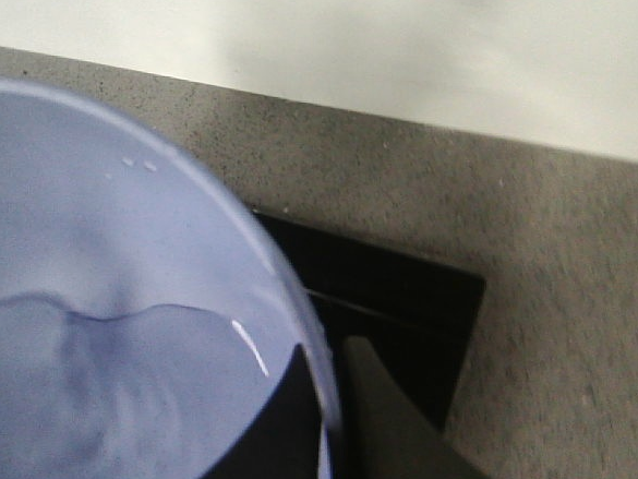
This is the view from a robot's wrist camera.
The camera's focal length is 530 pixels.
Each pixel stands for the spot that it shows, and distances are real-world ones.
The spot at pixel x=527, y=392 to the spot at pixel x=351, y=4, how far? Answer in a sentence.
It comes to 26.1 centimeters.

The spot at pixel x=556, y=171 to the spot at pixel x=431, y=109, how far? Answer in a sentence.
It comes to 10.0 centimeters.

The spot at pixel x=253, y=16 to the spot at pixel x=69, y=129, how far? Answer in a sentence.
It comes to 26.8 centimeters.

Less than 20 centimeters between the lens and the spot at pixel x=556, y=171? True or false?
False

Tell me how far into the scene the spot at pixel x=431, y=109 sits, measured from the camera. Tell me briefly.
Somewhere near 39.6 centimeters.

Okay, how far behind the spot at pixel x=69, y=129 does the spot at pixel x=351, y=4 sit? Answer in a sentence.
I'd say 19.1 centimeters.

The spot at pixel x=253, y=16 or the spot at pixel x=279, y=430, which one's closer? Tell me briefly.
The spot at pixel x=279, y=430.

